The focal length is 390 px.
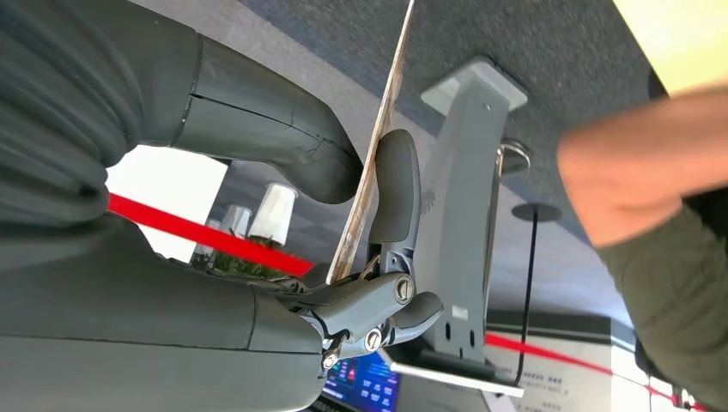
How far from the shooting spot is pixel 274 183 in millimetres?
1580
